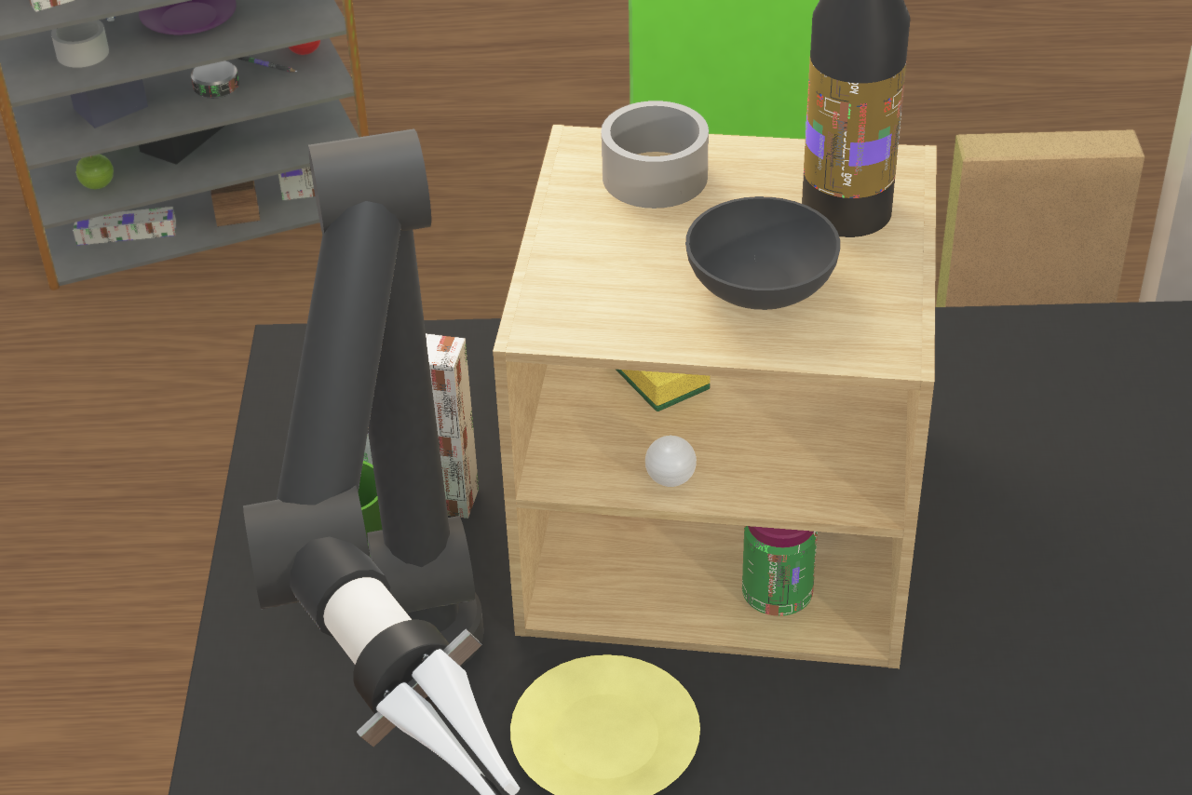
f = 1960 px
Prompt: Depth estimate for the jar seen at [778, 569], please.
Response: 1.70 metres.

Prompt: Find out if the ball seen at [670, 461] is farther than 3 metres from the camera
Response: No.

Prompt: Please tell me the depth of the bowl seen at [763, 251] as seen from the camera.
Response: 1.60 metres.

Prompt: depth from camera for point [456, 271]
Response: 3.66 metres.

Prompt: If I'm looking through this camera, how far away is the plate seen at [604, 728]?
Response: 1.66 metres.

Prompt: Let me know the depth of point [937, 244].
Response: 3.69 metres.

